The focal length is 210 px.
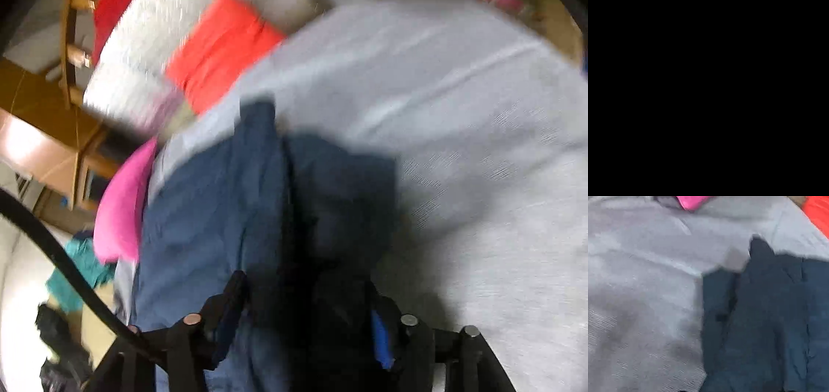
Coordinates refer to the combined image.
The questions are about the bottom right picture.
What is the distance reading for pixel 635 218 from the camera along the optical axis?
29.0 cm

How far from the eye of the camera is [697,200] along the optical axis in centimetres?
30.9

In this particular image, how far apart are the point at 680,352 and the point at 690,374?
2.0cm

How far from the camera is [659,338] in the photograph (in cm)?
16.3

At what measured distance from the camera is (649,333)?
163 millimetres

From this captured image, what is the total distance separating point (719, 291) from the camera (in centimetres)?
18.5

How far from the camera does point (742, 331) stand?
12.1 cm

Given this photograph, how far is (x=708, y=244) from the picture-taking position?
0.288 m

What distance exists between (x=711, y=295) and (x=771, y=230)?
29.7 centimetres

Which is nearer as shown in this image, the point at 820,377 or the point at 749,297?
the point at 820,377

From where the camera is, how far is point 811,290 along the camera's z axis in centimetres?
18.8

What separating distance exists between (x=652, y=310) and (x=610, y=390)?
7.8 centimetres

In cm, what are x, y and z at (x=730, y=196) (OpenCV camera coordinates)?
(4.0, -21.4, 41.5)

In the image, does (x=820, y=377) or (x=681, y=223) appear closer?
(x=820, y=377)

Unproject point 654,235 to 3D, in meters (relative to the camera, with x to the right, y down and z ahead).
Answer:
(-0.072, -0.080, 0.264)

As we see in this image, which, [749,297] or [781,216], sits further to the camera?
[781,216]

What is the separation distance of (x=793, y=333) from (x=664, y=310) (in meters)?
0.111
